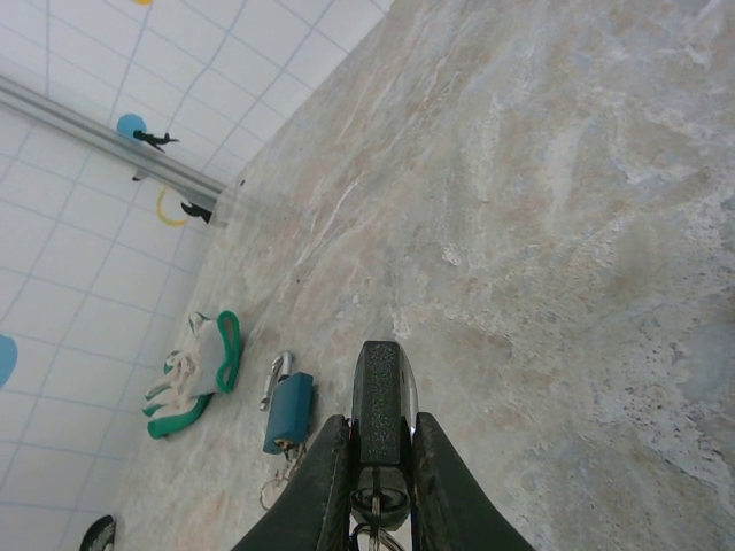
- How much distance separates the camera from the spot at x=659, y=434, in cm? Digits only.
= 11
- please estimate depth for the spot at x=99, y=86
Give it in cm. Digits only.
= 64
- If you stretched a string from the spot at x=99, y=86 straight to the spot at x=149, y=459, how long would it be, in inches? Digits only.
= 20
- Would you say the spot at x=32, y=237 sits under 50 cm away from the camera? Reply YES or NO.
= NO
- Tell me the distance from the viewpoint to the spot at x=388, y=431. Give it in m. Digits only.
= 0.08
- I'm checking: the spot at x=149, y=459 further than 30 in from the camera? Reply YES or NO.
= NO
